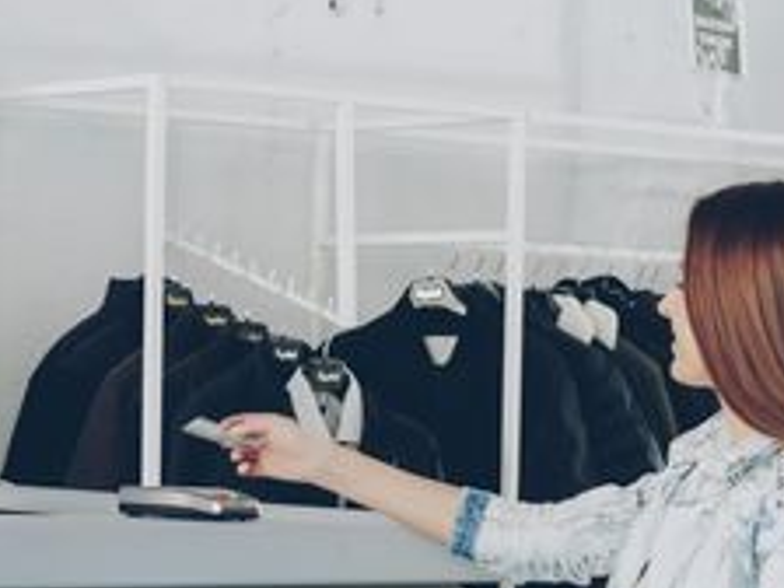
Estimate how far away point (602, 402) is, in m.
4.512
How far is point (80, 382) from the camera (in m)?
4.262
